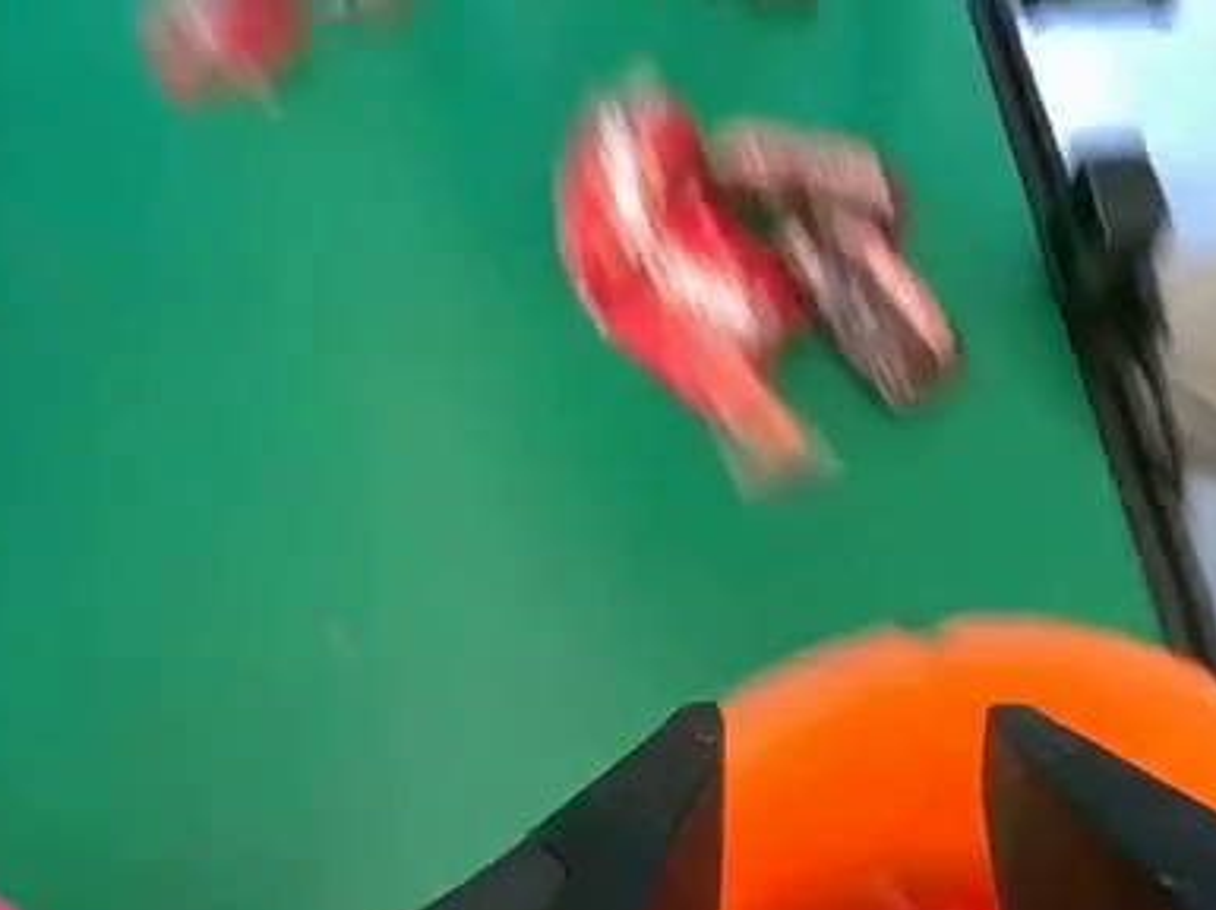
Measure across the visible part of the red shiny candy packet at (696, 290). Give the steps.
Real size ≈ 7.2 cm
Opposite edges: (613, 341), (767, 247)
Apparent size = √((767 - 613)² + (341 - 247)²) = 180 px
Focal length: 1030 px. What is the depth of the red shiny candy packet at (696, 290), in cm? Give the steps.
Distance from the camera = focal length · real size / apparent size = 1030 · 7.2 / 180 = 41.2 cm
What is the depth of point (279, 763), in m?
0.33
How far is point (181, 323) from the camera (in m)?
0.42
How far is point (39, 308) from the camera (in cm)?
42.2
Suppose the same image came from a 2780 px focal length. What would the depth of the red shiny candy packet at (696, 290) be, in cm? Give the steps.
Distance from the camera = focal length · real size / apparent size = 2780 · 7.2 / 180 = 111.2 cm
